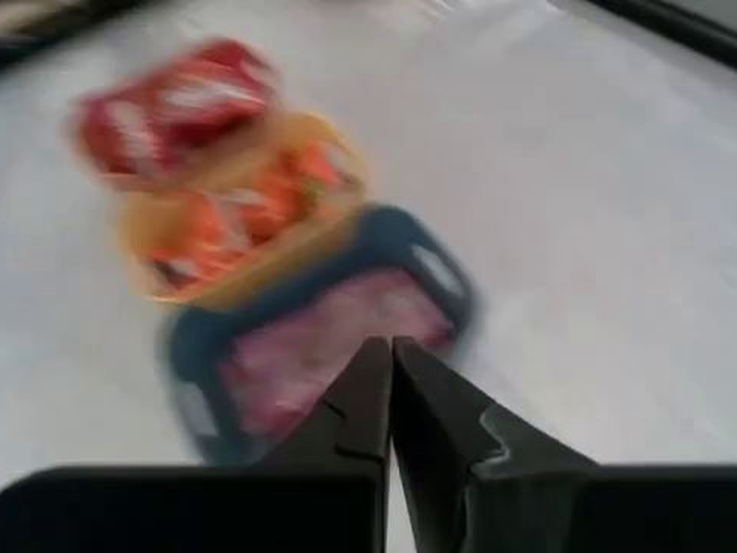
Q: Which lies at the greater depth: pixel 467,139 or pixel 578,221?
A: Pixel 467,139.
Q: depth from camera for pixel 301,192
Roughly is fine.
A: Approximately 0.33 m.
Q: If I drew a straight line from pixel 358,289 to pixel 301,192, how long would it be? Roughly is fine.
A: Approximately 0.08 m.
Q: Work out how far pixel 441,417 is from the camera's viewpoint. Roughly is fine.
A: Approximately 0.07 m.
